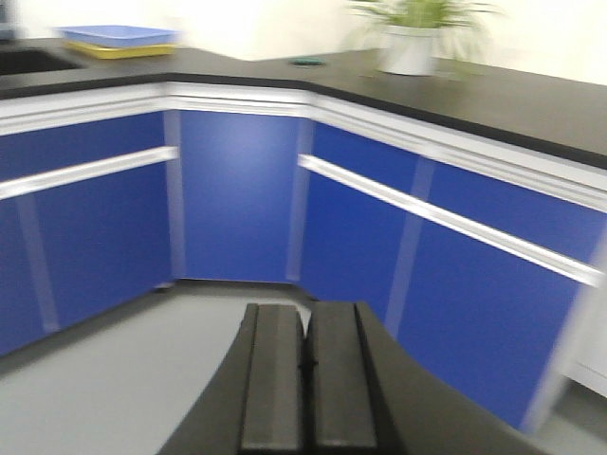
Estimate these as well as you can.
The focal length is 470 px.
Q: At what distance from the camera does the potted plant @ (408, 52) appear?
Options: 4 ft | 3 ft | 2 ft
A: 4 ft
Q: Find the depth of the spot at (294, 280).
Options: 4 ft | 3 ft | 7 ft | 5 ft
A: 5 ft
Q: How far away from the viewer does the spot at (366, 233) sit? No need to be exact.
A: 4 ft
